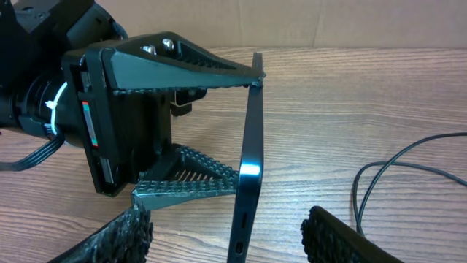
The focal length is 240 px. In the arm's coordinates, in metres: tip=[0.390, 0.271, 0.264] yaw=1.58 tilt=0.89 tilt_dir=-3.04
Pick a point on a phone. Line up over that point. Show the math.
Phone: at (246, 168)
Spot straight below the gripper: (230, 217)
Offset right in the image ≈ 0.008 m
Offset up in the image ≈ 0.012 m
Image right, in the arm's axes = (cos(yaw), sin(yaw)) = (cos(1.58), sin(1.58)) = (-0.009, 1.000)
Image up, in the arm's axes = (-sin(yaw), cos(yaw)) = (-1.000, -0.009)
Move = offset right * image right + offset up * image up = 0.008 * (-0.009, 1.000) + 0.012 * (-1.000, -0.009) = (-0.012, 0.008) m
New position = tip + move = (0.390, 0.271) + (-0.012, 0.008) = (0.378, 0.279) m
Length of the move = sqrt((-0.012)^2 + 0.008^2) = 0.014 m
Lined up to begin with (within 0.02 m)? 0.014 < 0.02, so yes
